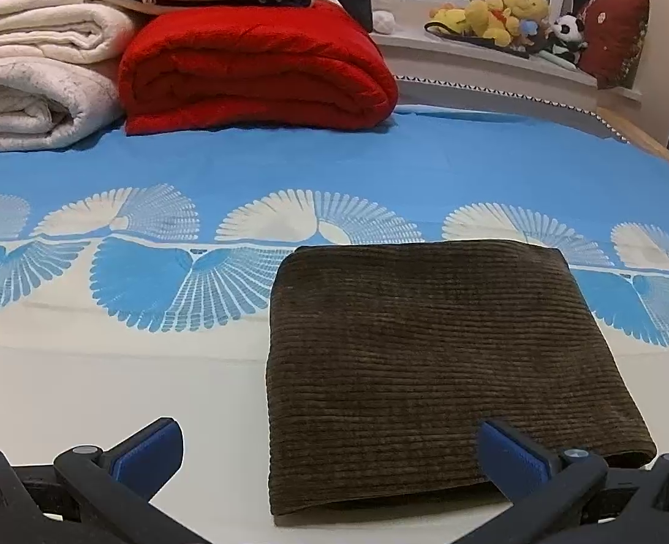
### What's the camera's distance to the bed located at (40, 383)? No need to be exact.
38 centimetres.

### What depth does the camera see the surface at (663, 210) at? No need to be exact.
82 centimetres.

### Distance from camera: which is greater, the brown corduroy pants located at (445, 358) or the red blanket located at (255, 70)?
The red blanket.

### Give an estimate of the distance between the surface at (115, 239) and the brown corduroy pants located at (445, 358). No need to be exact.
47 centimetres.

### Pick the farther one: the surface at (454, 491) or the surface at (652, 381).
The surface at (652, 381).

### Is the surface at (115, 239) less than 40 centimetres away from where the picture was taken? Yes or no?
No.

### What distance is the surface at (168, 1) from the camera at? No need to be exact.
85 centimetres.

